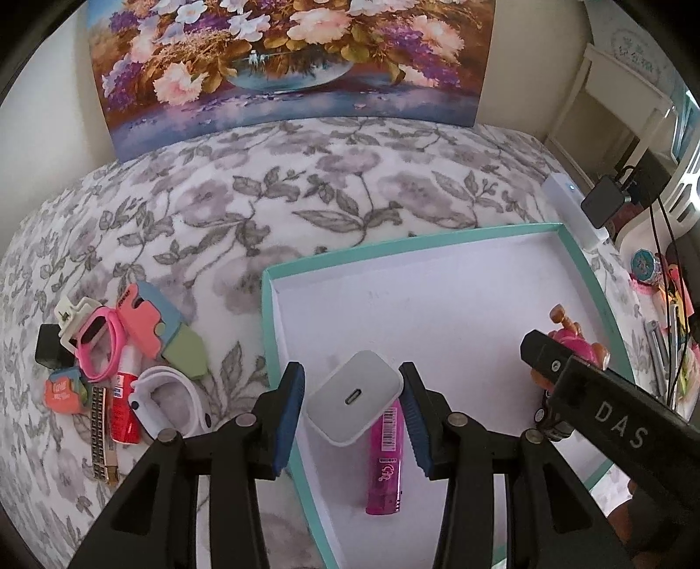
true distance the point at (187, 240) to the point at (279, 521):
0.238 meters
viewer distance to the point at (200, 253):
0.205 meters
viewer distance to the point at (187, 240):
0.212 meters
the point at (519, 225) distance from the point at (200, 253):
0.281 meters
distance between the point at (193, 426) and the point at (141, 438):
0.056 meters
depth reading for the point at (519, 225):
0.197 meters
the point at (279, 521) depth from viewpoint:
0.123 meters
